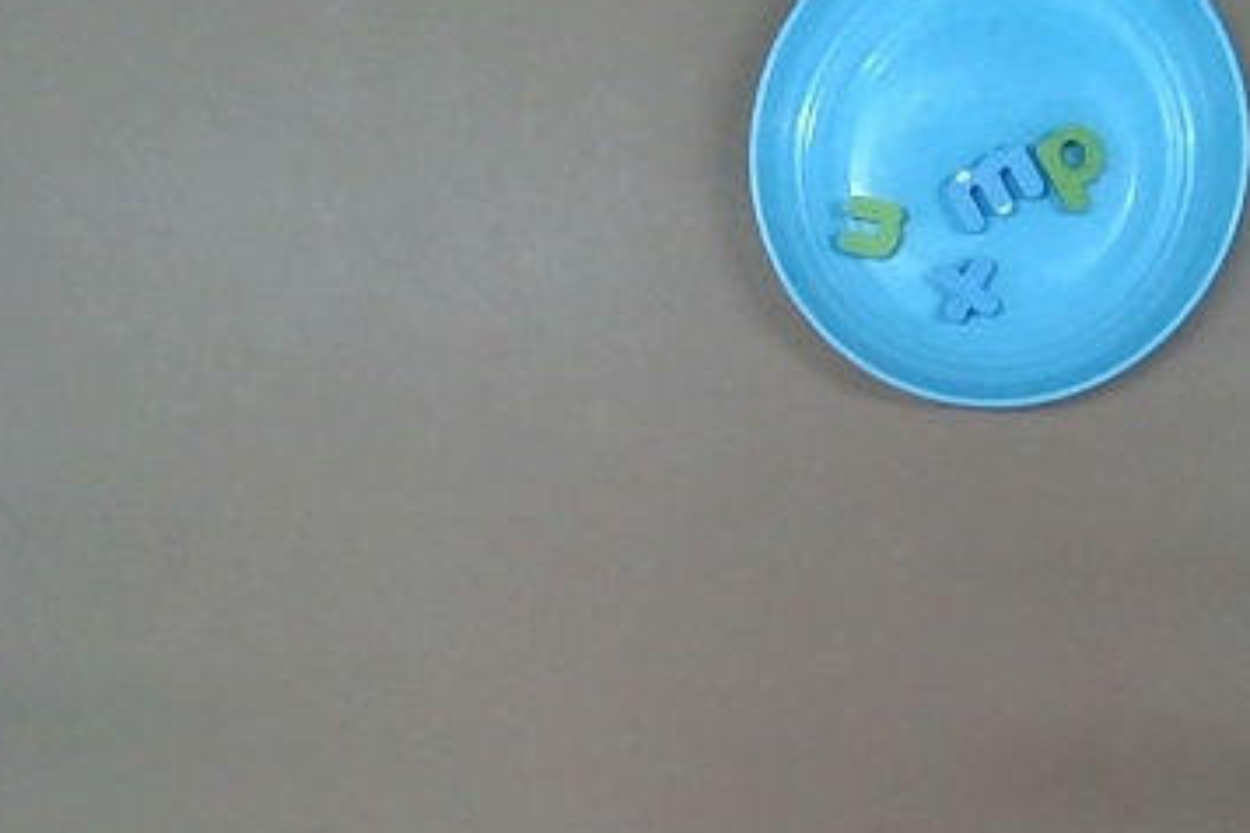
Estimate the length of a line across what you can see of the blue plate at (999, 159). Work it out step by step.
Physical size ≈ 19.9 cm
Edge pixels: (751, 148), (1248, 148)
Size in the image = 1248 - 751 = 497 px
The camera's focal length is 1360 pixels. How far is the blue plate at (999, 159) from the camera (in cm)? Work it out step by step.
Depth = focal length × physical size / size in the image = 1360 × 19.9 / 497 = 54.5 cm
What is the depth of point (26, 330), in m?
0.596
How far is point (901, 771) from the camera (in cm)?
61.6
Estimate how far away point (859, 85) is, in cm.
55.5
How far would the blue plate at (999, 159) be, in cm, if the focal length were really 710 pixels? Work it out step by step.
Depth = focal length × physical size / size in the image = 710 × 19.9 / 497 = 28.4 cm
